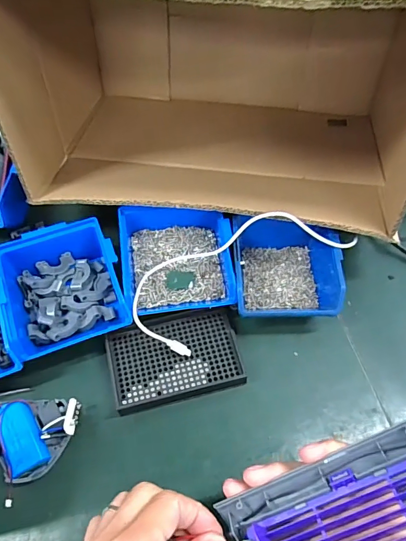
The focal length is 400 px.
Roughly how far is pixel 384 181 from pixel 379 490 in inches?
15.10

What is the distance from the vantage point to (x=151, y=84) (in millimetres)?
650

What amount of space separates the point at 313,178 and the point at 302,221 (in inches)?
4.69

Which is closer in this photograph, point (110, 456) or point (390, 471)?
point (390, 471)

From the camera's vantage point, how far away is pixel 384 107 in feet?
1.974

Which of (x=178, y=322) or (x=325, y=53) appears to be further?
(x=325, y=53)

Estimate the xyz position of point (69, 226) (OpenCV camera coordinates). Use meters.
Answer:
(-0.148, -0.048, 0.458)

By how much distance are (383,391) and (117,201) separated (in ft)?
1.159

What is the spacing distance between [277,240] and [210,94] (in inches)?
11.32

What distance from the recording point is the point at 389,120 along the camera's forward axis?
603 millimetres

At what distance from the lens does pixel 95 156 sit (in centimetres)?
55.8

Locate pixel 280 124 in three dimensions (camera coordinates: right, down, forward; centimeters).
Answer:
(11.6, -21.4, 62.5)

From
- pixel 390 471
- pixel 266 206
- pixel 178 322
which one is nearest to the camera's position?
pixel 390 471

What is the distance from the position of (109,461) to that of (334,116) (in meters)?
0.567

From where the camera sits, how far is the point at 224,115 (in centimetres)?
64.4

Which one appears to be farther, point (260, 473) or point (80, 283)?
point (80, 283)

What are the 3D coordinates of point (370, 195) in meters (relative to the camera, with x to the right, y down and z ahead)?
(0.203, -0.089, 0.496)

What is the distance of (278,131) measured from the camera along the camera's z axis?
61.3cm

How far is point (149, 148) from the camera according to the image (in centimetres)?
58.4

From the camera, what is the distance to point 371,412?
1.315ft

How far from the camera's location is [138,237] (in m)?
0.491

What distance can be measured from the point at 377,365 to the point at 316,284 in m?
0.114

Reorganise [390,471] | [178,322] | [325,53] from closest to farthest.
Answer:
[390,471] < [178,322] < [325,53]
